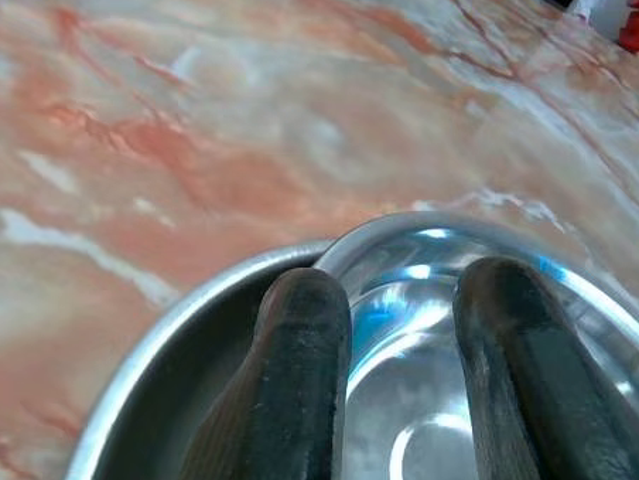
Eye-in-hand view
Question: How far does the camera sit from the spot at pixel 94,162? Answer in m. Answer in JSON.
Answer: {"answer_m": 0.22}

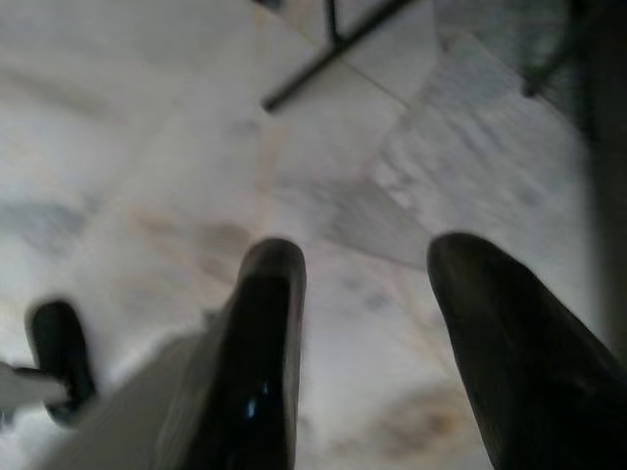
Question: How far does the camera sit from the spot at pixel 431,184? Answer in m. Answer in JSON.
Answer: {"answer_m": 0.66}

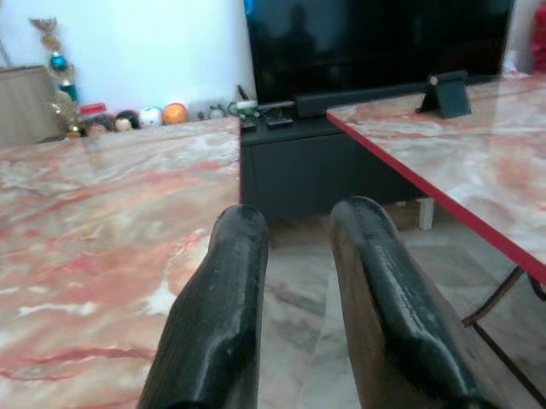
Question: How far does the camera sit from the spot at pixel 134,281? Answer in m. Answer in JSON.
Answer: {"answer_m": 0.31}

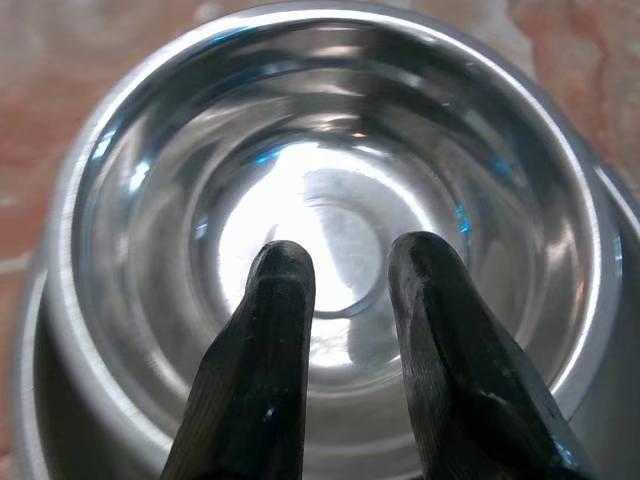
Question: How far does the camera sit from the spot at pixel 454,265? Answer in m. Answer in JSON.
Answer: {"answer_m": 0.08}

